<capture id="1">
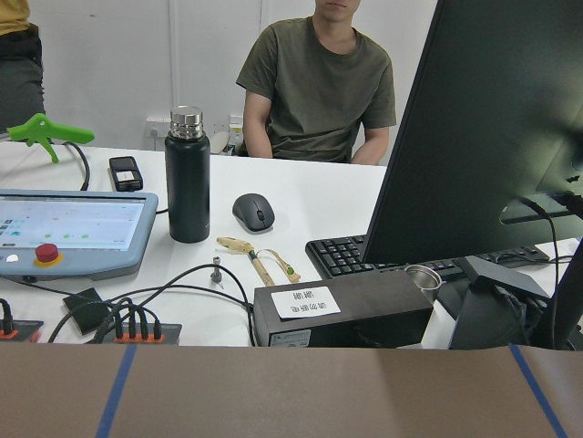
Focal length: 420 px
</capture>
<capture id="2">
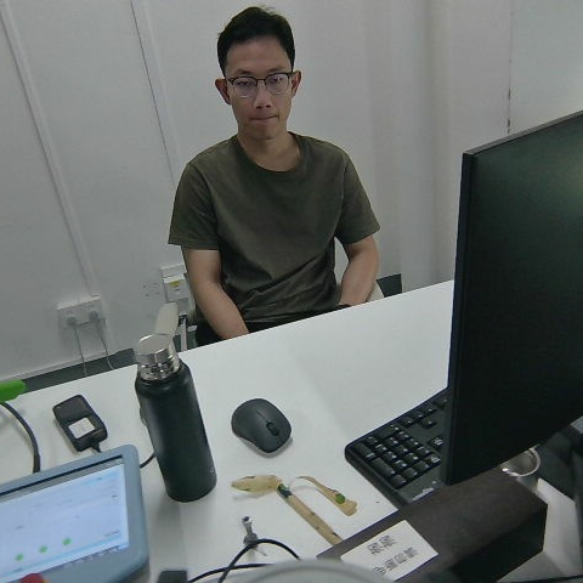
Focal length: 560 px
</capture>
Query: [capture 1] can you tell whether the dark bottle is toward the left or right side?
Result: Left
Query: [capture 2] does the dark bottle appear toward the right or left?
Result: Left
